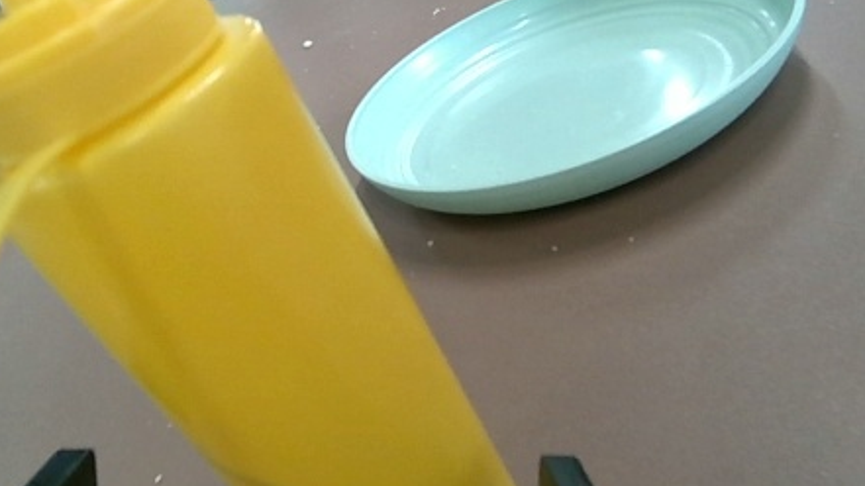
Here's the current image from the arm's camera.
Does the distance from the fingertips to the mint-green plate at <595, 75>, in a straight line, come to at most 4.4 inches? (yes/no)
No.
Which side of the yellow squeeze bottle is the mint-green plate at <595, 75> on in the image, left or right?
right
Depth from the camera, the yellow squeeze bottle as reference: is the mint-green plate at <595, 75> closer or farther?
farther
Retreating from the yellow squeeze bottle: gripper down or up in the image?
down
